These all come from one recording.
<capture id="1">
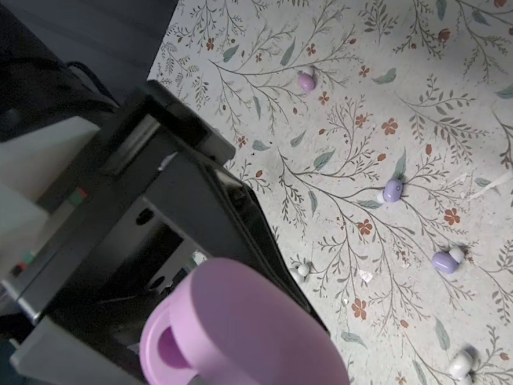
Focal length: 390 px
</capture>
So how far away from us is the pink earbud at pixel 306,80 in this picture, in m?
The camera is separated from the pink earbud at pixel 306,80 by 0.441 meters.
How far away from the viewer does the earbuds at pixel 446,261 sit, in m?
In this image, the depth of the earbuds at pixel 446,261 is roughly 0.297 meters.
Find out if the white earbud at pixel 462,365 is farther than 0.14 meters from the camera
yes
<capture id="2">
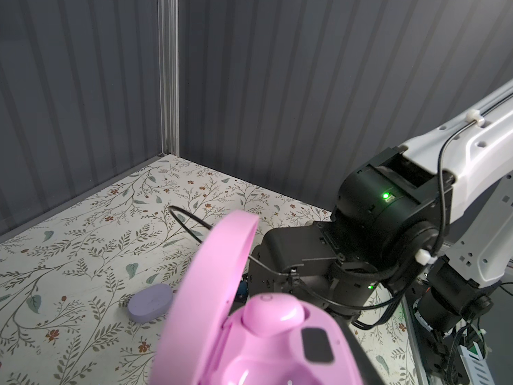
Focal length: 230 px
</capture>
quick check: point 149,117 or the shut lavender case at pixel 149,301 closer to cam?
Of the two, point 149,117 and the shut lavender case at pixel 149,301, the one nearest the camera is the shut lavender case at pixel 149,301.
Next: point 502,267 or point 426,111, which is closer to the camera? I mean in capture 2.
Of point 502,267 and point 426,111, the lower depth value goes to point 502,267.
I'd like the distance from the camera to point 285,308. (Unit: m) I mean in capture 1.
Judging by eye, point 285,308 is 0.118 meters from the camera.
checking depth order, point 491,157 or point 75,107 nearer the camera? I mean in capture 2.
Looking at point 491,157 and point 75,107, the camera sits closer to point 491,157.
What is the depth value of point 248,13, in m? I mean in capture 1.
The distance from the camera to point 248,13 is 0.547 meters.
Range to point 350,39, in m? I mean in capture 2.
The range from the camera to point 350,39 is 0.527 meters.
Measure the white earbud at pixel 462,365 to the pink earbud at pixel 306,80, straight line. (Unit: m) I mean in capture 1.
From the white earbud at pixel 462,365 to the pink earbud at pixel 306,80 it is 0.313 meters.
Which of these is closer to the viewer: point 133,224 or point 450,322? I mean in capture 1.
Checking point 133,224 against point 450,322, the one with less depth is point 133,224.
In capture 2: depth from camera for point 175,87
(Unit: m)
Looking through the camera, point 175,87 is about 0.725 meters away.
